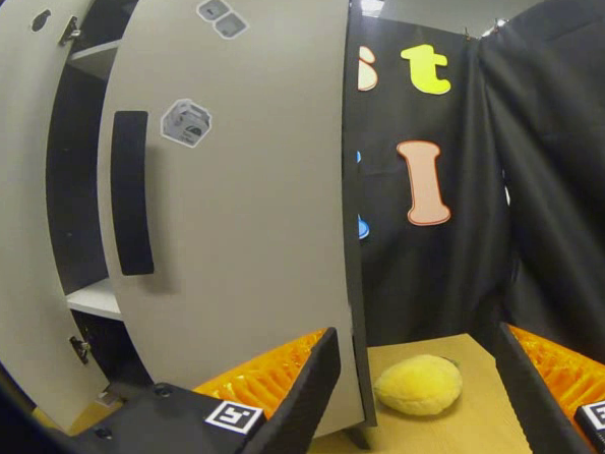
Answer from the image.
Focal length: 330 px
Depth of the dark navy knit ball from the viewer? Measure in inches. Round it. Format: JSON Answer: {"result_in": null}
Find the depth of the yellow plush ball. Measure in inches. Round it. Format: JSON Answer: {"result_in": 24}
